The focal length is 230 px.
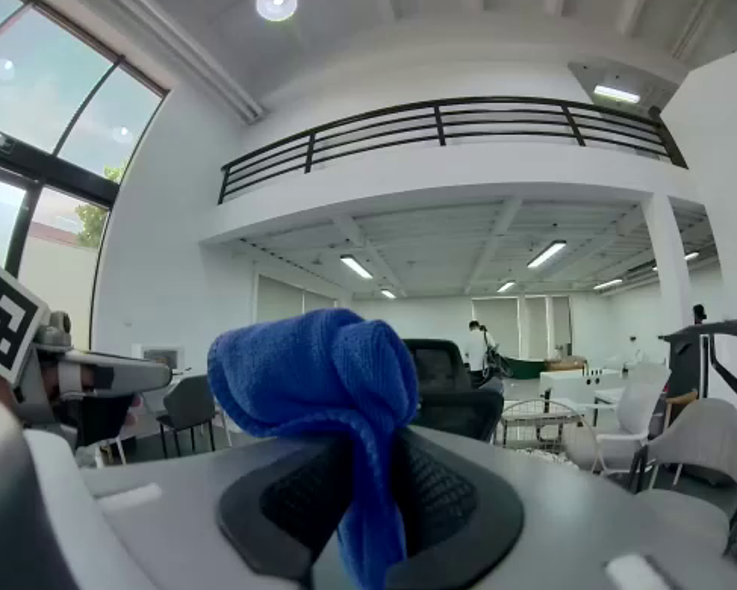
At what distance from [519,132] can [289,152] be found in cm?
270.6

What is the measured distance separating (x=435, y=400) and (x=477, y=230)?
10.375ft

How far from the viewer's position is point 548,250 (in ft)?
9.117

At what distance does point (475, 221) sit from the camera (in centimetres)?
282.0

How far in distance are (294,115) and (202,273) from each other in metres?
2.640

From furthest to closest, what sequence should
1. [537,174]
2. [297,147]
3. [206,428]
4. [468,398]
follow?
[297,147], [206,428], [537,174], [468,398]

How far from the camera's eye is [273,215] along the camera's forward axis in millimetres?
2366

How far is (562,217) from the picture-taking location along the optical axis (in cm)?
241.5

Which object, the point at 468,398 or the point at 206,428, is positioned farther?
the point at 206,428

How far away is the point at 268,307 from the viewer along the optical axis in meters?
4.211

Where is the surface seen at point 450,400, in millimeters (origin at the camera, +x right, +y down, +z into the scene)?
(200, 256, 505)

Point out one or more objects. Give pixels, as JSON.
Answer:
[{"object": "blue cloth", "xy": [321, 372]}]

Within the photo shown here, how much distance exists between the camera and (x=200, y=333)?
277.4 centimetres

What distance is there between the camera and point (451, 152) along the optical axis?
186.1 cm

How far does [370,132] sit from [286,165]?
1.111 m

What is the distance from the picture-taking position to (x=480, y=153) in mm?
1778

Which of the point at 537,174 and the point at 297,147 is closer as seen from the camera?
the point at 537,174

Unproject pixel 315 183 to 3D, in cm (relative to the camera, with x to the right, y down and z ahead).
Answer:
(-55.0, -115.8, 225.3)
